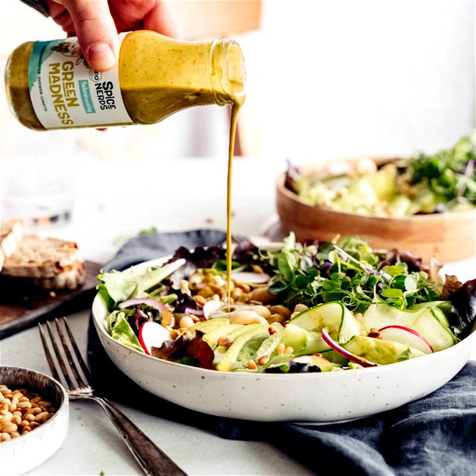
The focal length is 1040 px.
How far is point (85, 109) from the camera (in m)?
0.719
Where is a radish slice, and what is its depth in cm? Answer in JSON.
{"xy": [406, 337], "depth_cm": 65.8}
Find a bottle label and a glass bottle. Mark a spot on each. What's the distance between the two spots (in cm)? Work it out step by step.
Bottle label: at (72, 88), depth ~ 71.7 cm
Glass bottle: at (124, 87), depth ~ 71.4 cm
Gap across the image ~ 3.6 cm
Depth gap = 71.7 - 71.4 = 0.3 cm
Total distance = sqrt(gap across the image**2 + depth gap**2) = sqrt(3.6**2 + 0.3**2) = 3.6 cm
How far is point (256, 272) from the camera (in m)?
0.823
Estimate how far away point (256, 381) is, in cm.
60.6
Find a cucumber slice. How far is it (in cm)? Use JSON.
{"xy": [414, 321], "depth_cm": 67.2}
